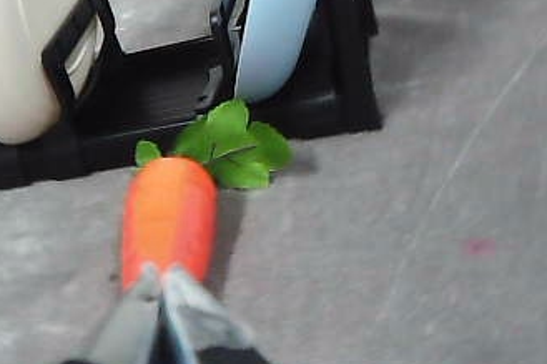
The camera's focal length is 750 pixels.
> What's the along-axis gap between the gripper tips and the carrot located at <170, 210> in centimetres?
17.5 centimetres
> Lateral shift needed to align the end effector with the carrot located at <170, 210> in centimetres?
right: 0.4 centimetres
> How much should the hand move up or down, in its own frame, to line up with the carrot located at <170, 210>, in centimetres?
down: 7.0 centimetres
